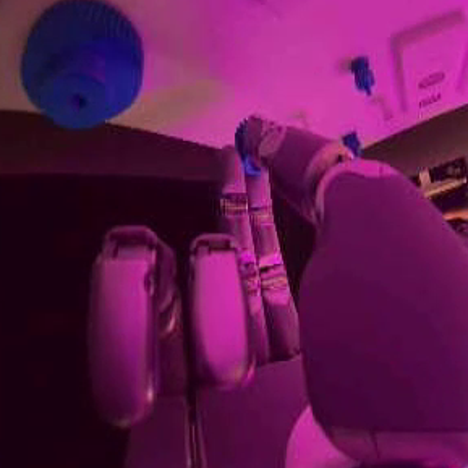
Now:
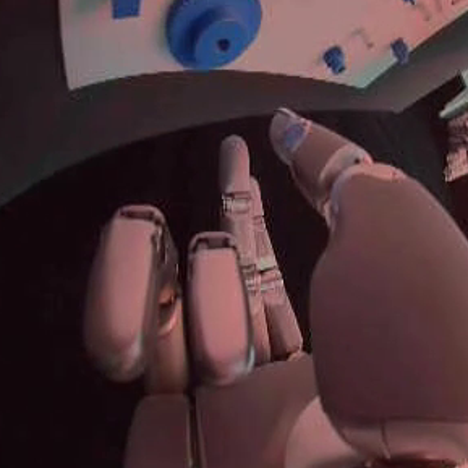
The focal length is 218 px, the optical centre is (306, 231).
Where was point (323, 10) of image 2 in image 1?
[244, 77]
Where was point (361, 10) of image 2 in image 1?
[301, 88]
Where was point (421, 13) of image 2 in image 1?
[381, 109]
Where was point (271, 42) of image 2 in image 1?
[174, 104]
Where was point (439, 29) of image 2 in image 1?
[400, 131]
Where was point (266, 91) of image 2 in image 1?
[180, 158]
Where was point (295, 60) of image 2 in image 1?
[212, 132]
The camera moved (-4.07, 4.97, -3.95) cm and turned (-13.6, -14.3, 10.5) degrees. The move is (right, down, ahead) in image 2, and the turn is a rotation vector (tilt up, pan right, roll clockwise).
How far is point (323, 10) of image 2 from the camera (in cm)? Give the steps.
Match in image 1: (244, 77)
Lens distortion: too large to triangulate
Estimated depth ≈ 14.9 cm
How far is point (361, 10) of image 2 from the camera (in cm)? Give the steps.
Match in image 1: (301, 88)
Lens distortion: too large to triangulate
Estimated depth ≈ 16.4 cm
